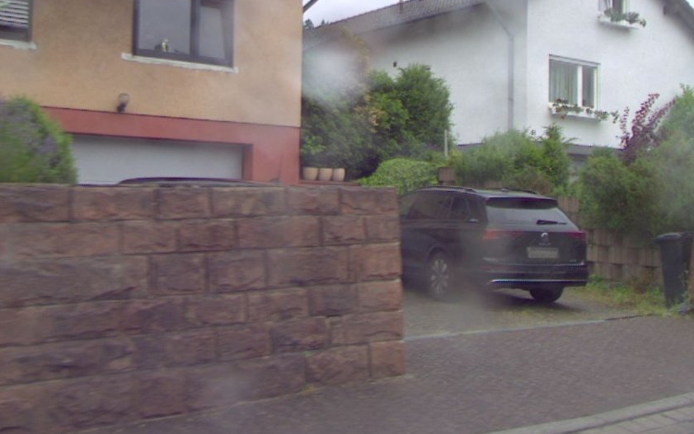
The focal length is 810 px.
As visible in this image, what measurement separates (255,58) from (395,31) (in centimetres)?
1130

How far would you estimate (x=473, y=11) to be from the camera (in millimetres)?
22642

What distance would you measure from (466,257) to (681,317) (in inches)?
92.8

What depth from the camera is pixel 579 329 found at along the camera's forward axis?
26.9 ft

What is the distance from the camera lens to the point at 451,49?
2327 centimetres

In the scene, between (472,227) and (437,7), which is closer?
(472,227)

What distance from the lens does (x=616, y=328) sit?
8.38m

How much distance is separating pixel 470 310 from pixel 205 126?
674 centimetres

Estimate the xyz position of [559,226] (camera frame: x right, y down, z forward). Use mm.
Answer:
(2531, 105, 10179)

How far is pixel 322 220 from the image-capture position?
6055 mm

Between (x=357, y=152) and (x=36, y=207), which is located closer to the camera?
(x=36, y=207)

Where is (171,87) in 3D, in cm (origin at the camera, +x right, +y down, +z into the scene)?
(-305, -214, 1364)

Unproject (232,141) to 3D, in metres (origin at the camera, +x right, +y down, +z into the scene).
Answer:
(-2.16, -1.35, 14.87)

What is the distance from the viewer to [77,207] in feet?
16.3

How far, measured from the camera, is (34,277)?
4.70 meters

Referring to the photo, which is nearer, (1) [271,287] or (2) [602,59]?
(1) [271,287]

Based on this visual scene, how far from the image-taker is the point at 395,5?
25730 millimetres

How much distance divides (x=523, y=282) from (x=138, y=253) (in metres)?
7.55

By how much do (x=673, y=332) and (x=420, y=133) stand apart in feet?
30.2

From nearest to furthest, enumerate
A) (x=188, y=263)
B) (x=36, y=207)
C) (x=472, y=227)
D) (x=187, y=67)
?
(x=36, y=207) < (x=188, y=263) < (x=472, y=227) < (x=187, y=67)

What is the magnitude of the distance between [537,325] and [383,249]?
2592mm

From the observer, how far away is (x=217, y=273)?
5.52m

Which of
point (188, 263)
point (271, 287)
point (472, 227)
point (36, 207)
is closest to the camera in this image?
point (36, 207)
